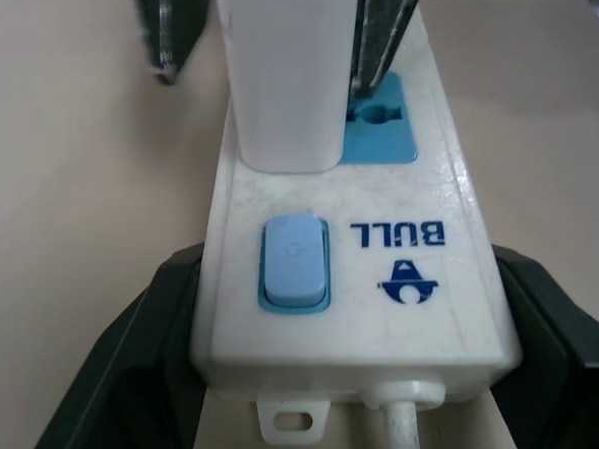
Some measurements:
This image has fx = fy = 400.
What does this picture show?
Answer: A white power strip with a blue rocker switch and something white plugged into it lies on a pale surface, with dark gripper parts around it.
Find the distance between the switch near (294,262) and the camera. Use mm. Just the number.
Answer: 73
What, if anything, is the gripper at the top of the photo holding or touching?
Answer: The white plug-like block
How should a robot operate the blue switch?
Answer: Press one end gently.
